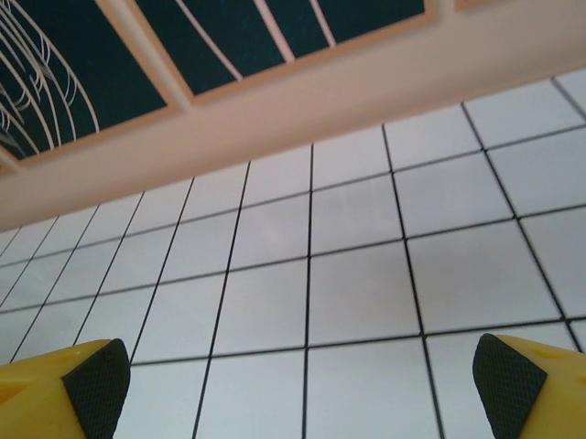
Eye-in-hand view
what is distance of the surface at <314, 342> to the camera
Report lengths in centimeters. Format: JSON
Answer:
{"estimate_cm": 32.1}
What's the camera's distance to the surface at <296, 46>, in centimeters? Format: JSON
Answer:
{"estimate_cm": 44.0}
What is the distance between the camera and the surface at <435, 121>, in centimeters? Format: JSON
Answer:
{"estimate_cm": 45.2}
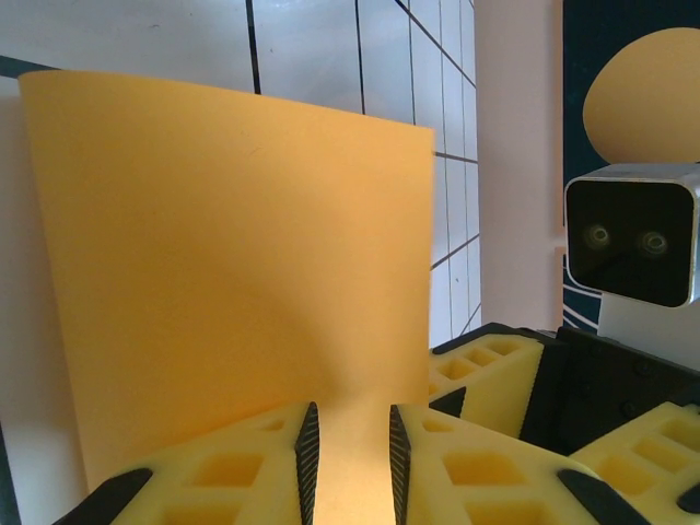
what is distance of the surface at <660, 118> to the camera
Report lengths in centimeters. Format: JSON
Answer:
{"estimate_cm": 56.5}
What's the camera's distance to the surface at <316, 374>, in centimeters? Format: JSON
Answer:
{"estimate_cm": 9.8}
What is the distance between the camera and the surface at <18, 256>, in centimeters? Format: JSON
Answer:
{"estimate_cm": 8.9}
